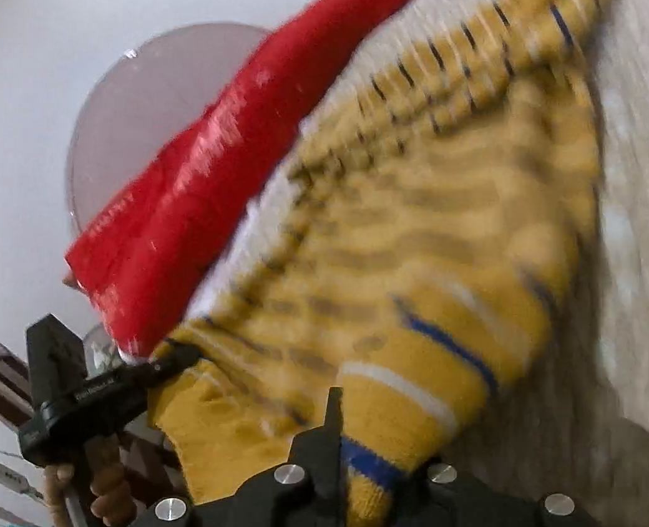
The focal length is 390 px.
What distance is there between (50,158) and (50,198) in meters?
0.167

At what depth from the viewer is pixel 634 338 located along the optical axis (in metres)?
0.102

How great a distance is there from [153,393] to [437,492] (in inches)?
11.85

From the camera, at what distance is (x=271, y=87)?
68.4cm

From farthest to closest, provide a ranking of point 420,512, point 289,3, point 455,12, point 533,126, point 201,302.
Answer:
point 289,3 → point 201,302 → point 455,12 → point 533,126 → point 420,512

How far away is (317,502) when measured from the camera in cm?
7.4

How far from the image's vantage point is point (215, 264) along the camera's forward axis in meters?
0.694

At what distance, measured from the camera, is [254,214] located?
64.2 centimetres

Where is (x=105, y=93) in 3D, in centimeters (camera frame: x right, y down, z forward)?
(-94.3, -73.9, 133.3)

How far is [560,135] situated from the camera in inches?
6.83

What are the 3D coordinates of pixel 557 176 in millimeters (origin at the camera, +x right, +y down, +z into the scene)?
(112, -45, 159)

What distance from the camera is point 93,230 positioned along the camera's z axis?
3.160 feet

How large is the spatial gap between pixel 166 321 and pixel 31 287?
1.030m

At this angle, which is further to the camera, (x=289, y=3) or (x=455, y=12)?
(x=289, y=3)

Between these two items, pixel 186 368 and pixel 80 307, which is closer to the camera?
pixel 186 368

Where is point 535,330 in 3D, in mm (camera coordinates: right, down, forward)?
(73, 22, 117)

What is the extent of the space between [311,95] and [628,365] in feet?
2.404

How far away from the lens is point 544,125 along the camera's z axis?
182 millimetres

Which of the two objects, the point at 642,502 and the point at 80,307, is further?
the point at 80,307

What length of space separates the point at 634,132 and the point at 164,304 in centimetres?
70.2

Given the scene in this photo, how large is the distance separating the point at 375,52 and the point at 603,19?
48.3cm

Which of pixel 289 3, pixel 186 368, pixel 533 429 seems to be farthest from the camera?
pixel 289 3

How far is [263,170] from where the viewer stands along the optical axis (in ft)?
2.304
